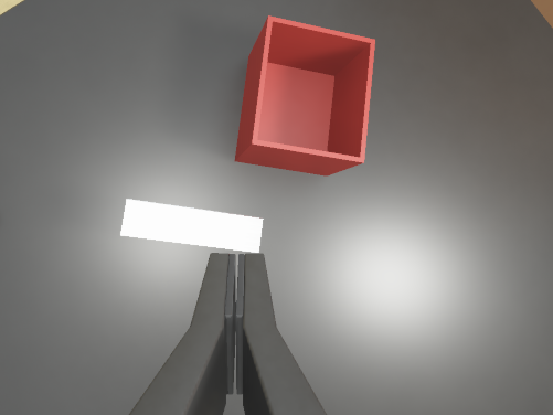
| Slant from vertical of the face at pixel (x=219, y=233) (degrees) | 90 degrees |
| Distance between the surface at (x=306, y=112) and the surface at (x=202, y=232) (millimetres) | 142mm |
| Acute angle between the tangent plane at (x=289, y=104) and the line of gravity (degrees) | 90 degrees |
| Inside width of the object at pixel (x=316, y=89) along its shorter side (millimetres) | 70mm |
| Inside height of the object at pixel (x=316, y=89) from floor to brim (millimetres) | 66mm |
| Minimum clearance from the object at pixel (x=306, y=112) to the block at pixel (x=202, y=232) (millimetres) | 44mm |
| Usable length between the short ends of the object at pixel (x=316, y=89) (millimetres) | 80mm |
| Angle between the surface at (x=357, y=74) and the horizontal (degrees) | 90 degrees |
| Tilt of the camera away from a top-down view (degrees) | 15 degrees |
